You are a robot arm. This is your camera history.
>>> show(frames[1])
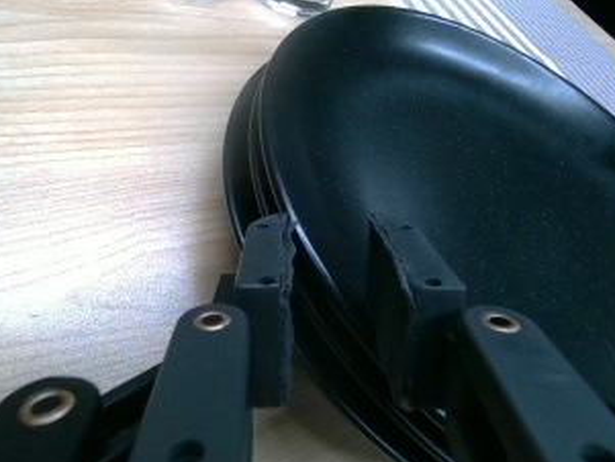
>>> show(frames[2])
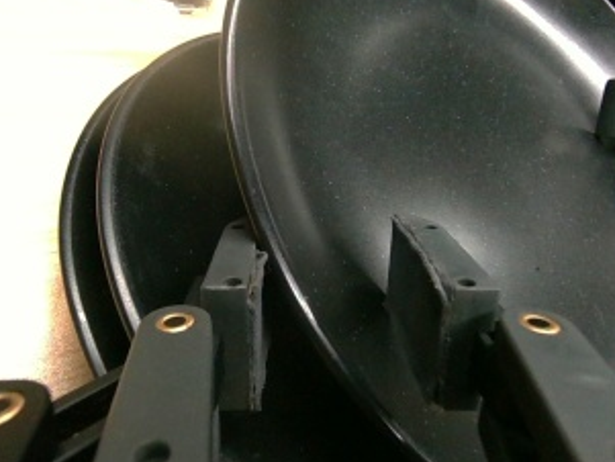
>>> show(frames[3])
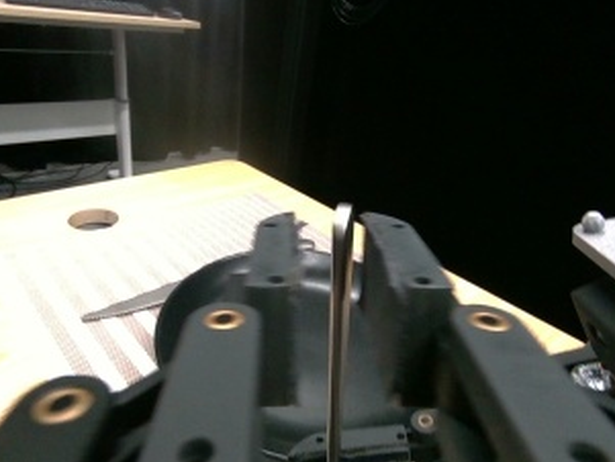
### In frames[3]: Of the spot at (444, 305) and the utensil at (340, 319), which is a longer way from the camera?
utensil at (340, 319)

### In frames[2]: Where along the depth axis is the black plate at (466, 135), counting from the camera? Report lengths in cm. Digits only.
17.1

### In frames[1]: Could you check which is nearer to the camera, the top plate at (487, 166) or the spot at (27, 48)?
spot at (27, 48)

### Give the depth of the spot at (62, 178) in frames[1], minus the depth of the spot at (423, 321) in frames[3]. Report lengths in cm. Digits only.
6.4

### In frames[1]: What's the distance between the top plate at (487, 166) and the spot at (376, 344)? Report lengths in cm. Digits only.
13.8

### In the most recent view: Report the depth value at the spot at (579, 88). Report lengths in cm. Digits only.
99.3

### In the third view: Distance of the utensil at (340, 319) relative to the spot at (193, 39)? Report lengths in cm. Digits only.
236.9

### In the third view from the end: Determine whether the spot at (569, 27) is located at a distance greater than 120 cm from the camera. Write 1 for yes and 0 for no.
0

